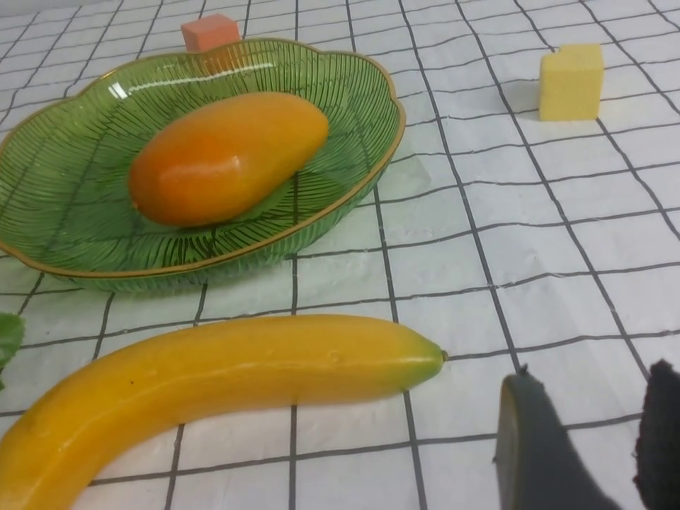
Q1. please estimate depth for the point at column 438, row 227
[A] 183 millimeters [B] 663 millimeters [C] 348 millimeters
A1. C

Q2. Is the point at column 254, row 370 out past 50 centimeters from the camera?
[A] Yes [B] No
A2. B

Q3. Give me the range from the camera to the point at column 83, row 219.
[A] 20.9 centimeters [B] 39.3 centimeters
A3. B

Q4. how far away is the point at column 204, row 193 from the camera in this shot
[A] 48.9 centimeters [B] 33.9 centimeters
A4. B

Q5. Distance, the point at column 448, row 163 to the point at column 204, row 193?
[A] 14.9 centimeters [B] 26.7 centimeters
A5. A

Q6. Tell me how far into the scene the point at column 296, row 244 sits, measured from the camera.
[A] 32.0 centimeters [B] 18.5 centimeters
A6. A

